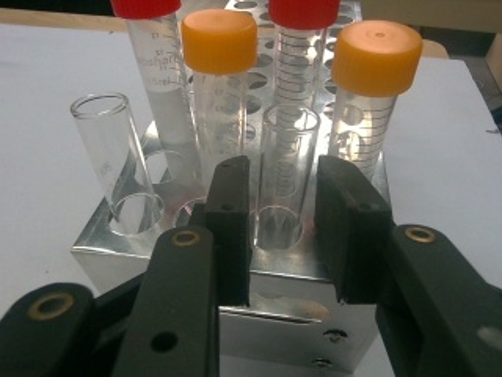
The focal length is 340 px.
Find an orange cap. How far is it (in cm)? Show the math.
Location: (218, 30)
Opposite edges: (182, 42), (256, 42)
Apparent size = 256 - 182 = 74 px
Real size ~ 2.0 cm
Depth = focal length * real size / apparent size = 340 * 2.0 / 74 = 9.2 cm
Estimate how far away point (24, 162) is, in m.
0.245
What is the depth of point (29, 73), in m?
0.338
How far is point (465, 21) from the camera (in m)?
1.320
